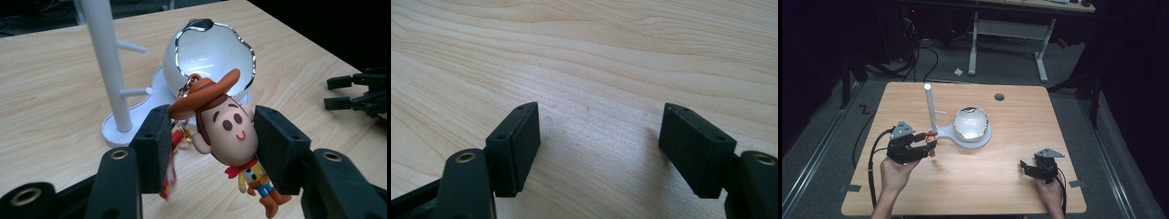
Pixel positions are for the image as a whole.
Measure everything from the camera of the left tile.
Give me the range from the camera to the cowboy-figure keychain at (228,130). Answer: Roughly 9.3 cm from the viewpoint.
How far is the white egg-shaped bowl at (207,55) to the cowboy-figure keychain at (228,130)? Answer: About 27.3 cm.
Quick one: depth of pixel (60,89)? Answer: About 31.1 cm from the camera.
What is the depth value of the white egg-shaped bowl at (207,55)? Answer: 34.5 cm.
In this image, is pixel (134,42) over 20 cm away from the camera? Answer: yes
Distance of pixel (134,42) relative to pixel (281,175)? Answer: About 41.1 cm.
What depth would a depth sensor at the camera report for pixel (322,100)? Answer: Somewhere near 38.9 cm.
